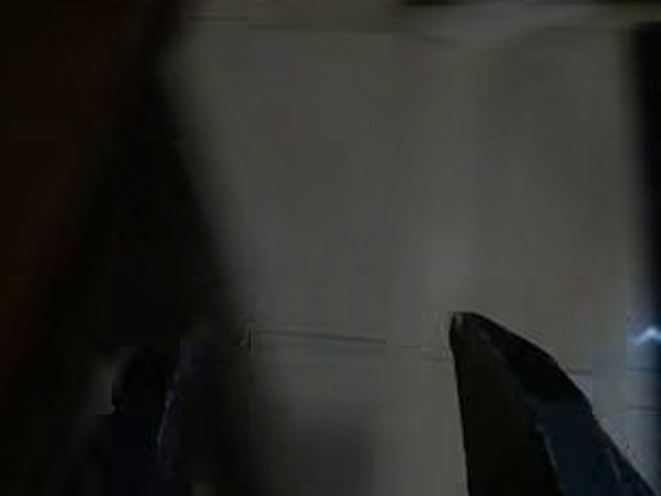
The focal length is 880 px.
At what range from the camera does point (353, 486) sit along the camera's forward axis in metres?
0.850

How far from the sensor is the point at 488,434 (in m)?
0.094

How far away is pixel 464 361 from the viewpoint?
10.6cm

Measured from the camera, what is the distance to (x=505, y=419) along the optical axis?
3.53 inches

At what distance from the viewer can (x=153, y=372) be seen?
0.309ft

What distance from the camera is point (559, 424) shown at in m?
0.084

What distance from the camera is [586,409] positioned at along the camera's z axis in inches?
3.47

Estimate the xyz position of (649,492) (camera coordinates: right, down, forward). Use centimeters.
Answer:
(2.8, 2.1, 8.0)

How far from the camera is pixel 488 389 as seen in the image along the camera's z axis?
0.096 meters

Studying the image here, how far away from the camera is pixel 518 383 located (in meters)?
0.090
